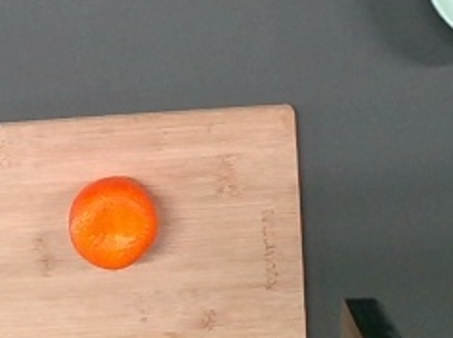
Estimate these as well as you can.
Which would take fewer copies to span the length of a table: the cutting board at 14,317 or the orange at 113,214?
A. the cutting board
B. the orange
A
If the orange at 113,214 were set centered on the cutting board at 14,317, would some of the cutting board at 14,317 still show around it when seen from above?
A. no
B. yes
B
